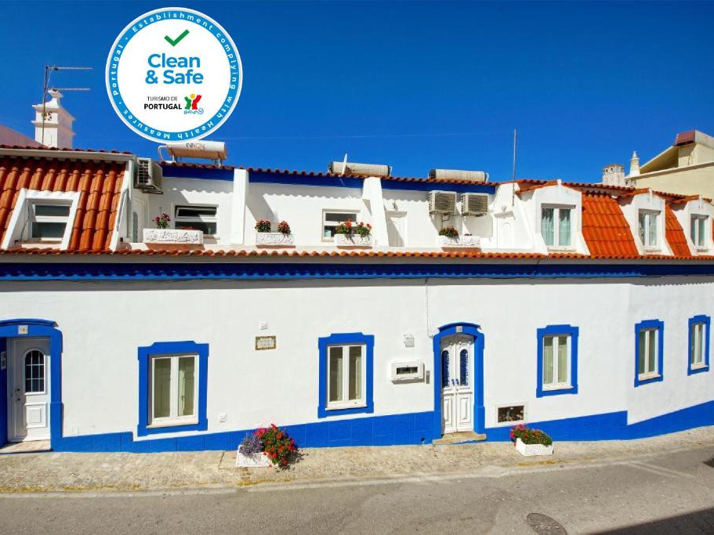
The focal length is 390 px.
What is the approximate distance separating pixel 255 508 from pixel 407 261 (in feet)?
20.4

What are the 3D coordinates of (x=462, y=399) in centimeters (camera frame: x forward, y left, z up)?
(1079, -287, -358)

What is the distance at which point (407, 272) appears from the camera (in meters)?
10.1

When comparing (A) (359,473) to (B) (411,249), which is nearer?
(A) (359,473)

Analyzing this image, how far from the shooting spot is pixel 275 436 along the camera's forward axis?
8.89 m

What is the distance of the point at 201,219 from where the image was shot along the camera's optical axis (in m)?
11.1

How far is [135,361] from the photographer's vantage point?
8.58 metres

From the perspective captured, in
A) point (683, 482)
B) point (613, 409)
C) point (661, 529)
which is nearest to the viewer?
point (661, 529)

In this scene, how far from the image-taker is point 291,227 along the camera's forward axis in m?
11.8

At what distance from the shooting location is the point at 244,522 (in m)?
6.83

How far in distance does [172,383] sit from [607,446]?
39.0 feet

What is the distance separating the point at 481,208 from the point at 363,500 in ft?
28.7

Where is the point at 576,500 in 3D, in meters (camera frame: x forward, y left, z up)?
(8.33, -4.56, -4.84)

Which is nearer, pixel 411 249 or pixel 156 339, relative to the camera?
pixel 156 339

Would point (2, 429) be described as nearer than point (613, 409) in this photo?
Yes

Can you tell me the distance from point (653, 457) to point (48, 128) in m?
22.7

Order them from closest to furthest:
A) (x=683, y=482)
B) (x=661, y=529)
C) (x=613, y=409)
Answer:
(x=661, y=529) → (x=683, y=482) → (x=613, y=409)

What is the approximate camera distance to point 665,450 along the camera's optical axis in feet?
38.6

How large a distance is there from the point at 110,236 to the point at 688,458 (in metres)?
16.2

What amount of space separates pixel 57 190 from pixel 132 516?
7.10 metres

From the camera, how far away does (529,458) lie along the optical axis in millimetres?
10071

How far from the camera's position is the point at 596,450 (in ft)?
36.1

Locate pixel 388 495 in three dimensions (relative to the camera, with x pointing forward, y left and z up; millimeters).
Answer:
(7992, -630, -4616)
